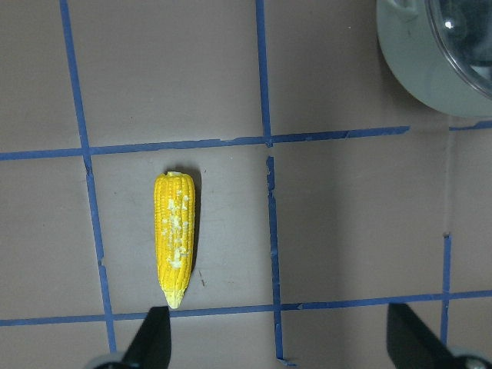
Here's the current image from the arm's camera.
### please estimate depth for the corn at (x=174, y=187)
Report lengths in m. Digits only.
0.435

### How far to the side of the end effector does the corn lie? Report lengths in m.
0.104 to the left

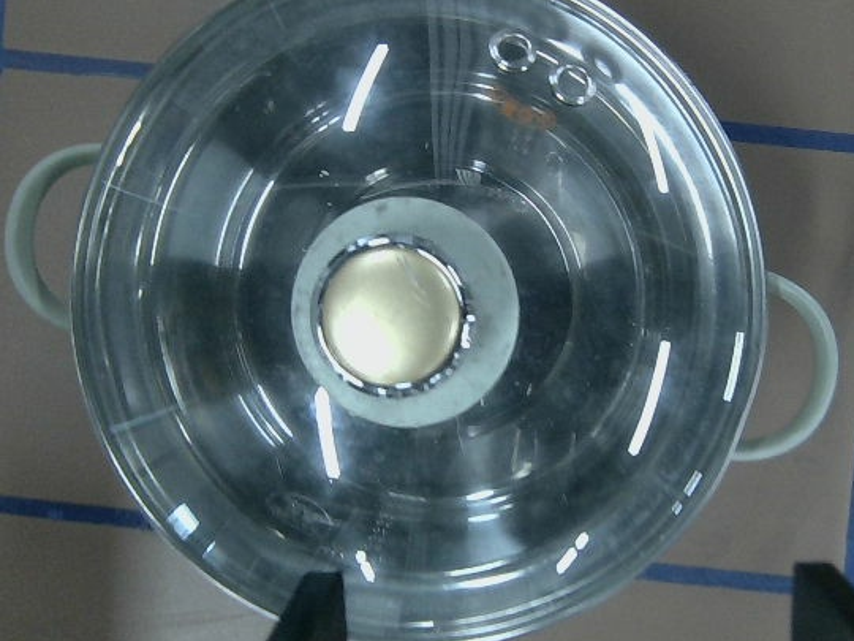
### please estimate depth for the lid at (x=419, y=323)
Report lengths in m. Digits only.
0.196

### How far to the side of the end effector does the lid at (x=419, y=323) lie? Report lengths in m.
0.036 to the left

